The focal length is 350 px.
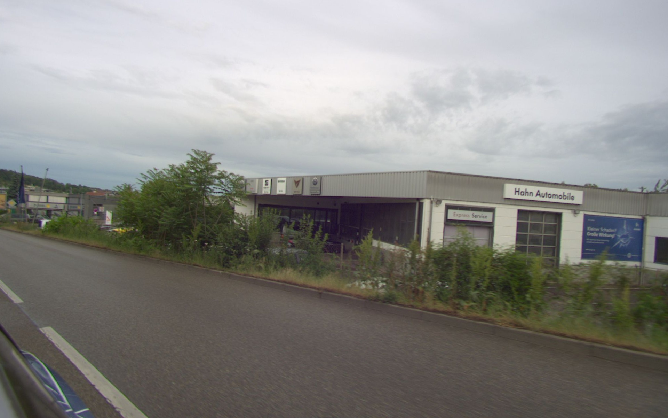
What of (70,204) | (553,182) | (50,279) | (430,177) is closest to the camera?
(50,279)

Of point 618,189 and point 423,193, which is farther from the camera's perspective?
point 618,189

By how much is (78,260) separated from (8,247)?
733 centimetres

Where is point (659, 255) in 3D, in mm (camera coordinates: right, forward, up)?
(19551, 20501, -2712)

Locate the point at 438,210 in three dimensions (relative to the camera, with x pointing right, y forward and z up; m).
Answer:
(5.69, 18.03, -0.16)

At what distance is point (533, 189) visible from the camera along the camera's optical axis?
62.7ft

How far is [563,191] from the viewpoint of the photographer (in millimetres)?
19627

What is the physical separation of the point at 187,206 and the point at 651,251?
85.8ft

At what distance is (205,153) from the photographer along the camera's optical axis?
11780 mm

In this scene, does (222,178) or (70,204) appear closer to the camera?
(222,178)

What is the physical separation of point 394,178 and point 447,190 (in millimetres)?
2911

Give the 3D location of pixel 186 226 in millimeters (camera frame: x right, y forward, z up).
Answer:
(-4813, 11764, -624)

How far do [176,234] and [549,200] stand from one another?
1928 cm

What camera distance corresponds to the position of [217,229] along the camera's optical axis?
11.0 m

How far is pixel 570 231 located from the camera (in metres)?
20.0

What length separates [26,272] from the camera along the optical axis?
30.1 ft

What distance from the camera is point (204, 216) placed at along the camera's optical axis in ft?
42.1

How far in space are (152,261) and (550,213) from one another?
20.6 metres

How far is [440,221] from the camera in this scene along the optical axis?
18.1 meters

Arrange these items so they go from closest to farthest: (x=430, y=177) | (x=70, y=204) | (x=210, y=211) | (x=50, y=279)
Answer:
(x=50, y=279) → (x=210, y=211) → (x=430, y=177) → (x=70, y=204)

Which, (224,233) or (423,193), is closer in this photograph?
(224,233)

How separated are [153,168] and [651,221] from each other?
28.0 m

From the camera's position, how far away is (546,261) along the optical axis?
542 centimetres
